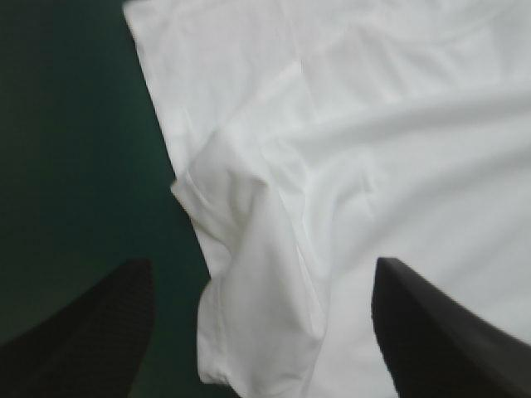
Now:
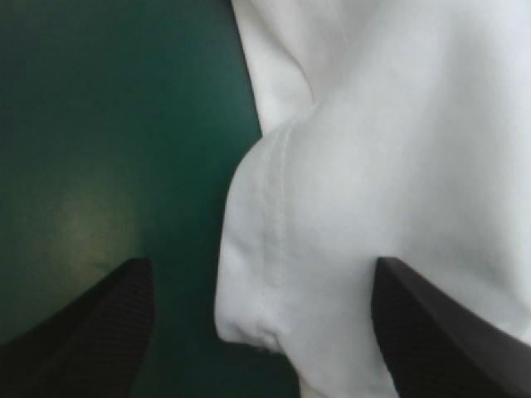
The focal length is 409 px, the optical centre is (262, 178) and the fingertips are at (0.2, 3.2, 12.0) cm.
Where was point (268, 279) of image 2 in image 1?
[219, 350]
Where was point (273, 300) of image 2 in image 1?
[222, 360]
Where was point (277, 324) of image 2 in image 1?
[225, 371]
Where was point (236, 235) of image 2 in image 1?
[203, 329]
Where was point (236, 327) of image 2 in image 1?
[207, 375]
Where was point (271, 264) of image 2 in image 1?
[220, 342]
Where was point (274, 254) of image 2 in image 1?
[220, 336]
